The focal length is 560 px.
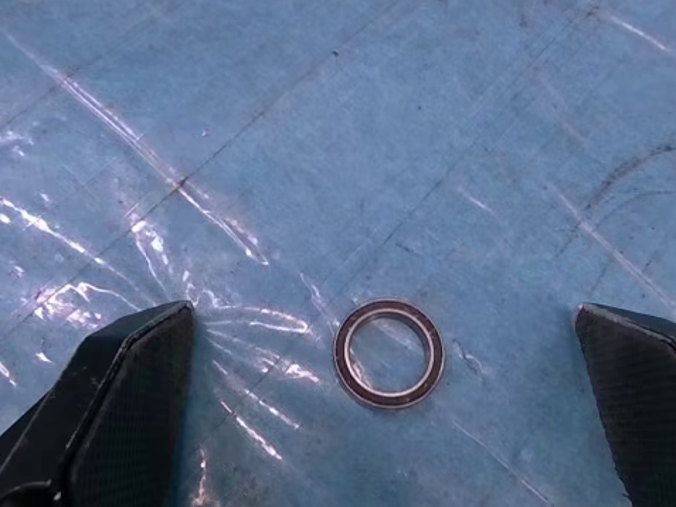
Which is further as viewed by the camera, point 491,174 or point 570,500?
point 491,174

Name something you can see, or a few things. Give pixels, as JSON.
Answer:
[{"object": "small metal ring", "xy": [387, 354]}]

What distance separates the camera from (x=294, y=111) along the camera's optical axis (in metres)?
0.123

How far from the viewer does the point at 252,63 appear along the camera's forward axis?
4.99 inches

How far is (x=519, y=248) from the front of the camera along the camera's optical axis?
0.116 m

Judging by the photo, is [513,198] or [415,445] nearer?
[415,445]

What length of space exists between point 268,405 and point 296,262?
0.028m

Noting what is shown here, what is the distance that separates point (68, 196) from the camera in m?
0.111

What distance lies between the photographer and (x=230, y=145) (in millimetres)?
118

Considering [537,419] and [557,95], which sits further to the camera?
[557,95]

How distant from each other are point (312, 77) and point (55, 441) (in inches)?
3.66

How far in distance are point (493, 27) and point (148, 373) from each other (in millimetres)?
114

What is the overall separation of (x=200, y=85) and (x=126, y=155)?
0.023 meters

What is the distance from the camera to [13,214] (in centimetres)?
10.9

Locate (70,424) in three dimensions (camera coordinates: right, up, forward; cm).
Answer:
(-3.1, -2.0, 6.3)

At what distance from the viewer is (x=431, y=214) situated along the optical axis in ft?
0.382

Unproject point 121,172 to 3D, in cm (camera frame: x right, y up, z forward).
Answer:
(-4.5, 1.7, 11.4)

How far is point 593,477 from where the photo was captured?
0.327 feet
